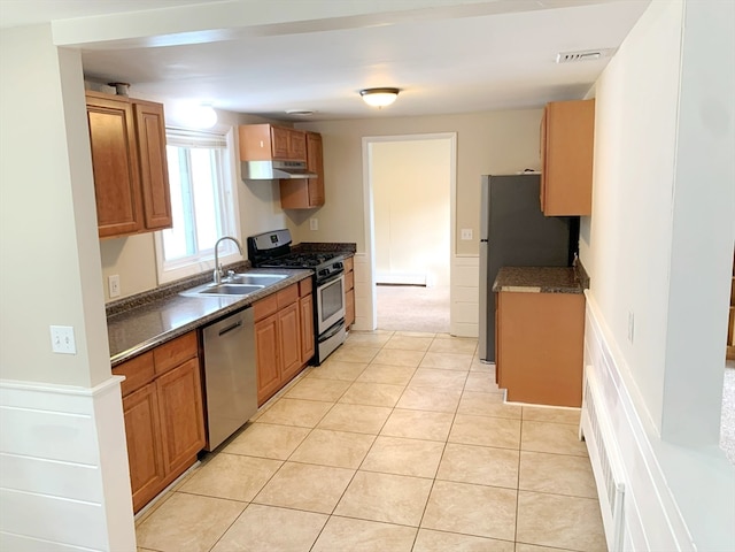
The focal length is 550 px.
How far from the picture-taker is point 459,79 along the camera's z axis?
11.4 ft

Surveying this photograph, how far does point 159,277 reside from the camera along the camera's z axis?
3768 millimetres

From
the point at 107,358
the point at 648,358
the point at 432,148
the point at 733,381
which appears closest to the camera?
the point at 648,358

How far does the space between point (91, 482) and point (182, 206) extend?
2.42 meters

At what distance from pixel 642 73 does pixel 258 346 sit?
2882mm

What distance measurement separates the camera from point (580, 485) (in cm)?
294

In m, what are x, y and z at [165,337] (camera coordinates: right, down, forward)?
(-1.04, 0.32, 2.84)

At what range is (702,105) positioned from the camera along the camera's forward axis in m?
1.43

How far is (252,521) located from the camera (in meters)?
2.73

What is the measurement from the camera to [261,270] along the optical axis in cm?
478

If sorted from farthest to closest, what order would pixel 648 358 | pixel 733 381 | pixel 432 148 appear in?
1. pixel 432 148
2. pixel 733 381
3. pixel 648 358

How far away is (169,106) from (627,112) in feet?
9.83

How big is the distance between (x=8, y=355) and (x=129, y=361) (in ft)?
1.61

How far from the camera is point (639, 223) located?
2010 mm

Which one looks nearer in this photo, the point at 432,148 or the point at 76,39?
the point at 76,39

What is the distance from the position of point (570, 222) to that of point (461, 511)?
2.66 m

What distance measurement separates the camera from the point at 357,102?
4441mm

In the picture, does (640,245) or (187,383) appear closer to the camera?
(640,245)

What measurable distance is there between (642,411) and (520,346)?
6.89 ft

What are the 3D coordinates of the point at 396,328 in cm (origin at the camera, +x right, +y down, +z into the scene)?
(33, 59, 614)

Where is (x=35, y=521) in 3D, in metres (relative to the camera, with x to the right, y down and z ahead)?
(-1.42, 1.05, 2.35)

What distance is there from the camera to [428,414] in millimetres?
3898

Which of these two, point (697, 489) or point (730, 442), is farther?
point (730, 442)
